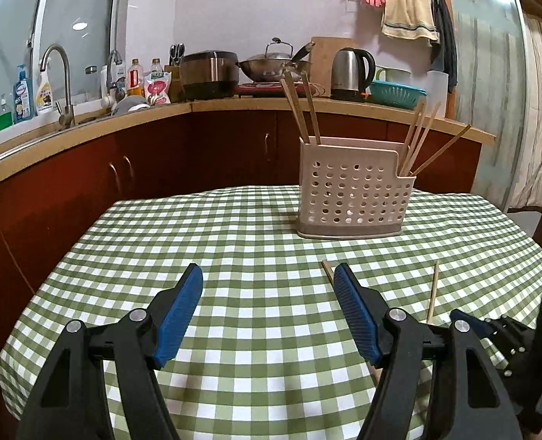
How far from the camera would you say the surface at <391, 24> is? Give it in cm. 77.2 cm
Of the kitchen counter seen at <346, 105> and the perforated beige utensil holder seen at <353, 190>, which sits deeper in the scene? the kitchen counter
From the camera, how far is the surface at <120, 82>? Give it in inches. 33.7 in
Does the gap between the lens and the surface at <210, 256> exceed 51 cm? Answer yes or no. no
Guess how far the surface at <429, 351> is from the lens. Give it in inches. 2.5 in
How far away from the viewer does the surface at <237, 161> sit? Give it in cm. 89.0 cm
